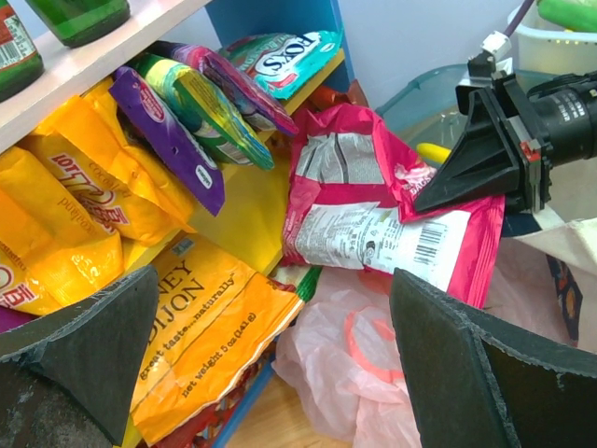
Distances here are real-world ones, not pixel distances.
direct distance the spot at (220, 157)–the spot at (594, 40): 52.2cm.
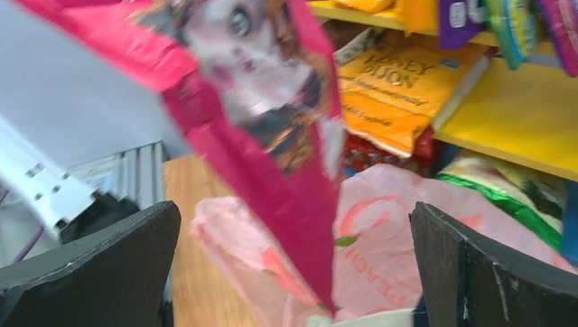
direct distance the spot at (105, 22)–the spot at (302, 75): 8.0cm.
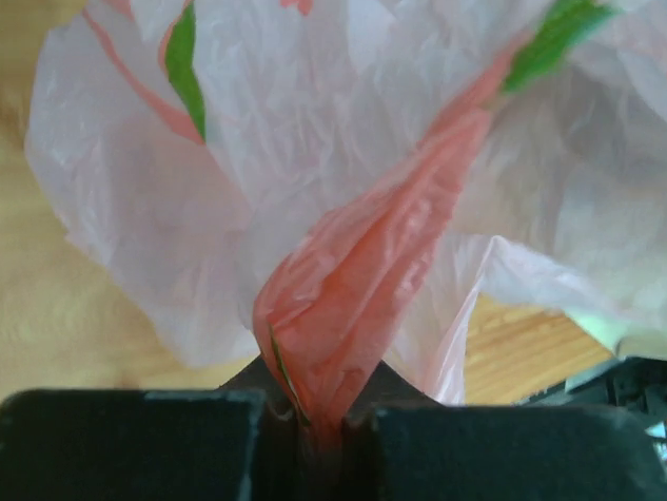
direct distance the spot at (118, 274)–the spot at (117, 301): 1.6cm.
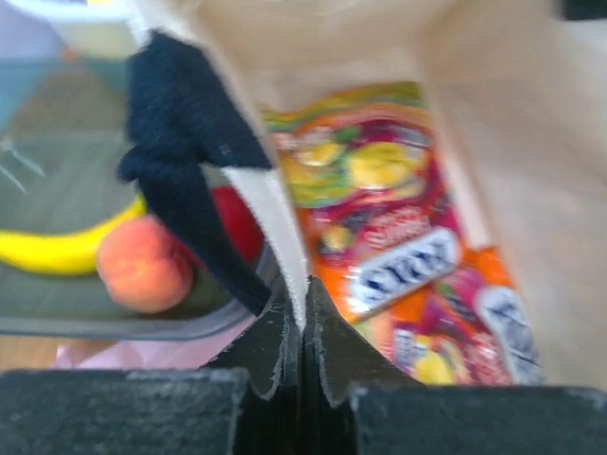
direct distance the spot at (132, 331)–the spot at (89, 338): 3.2cm.
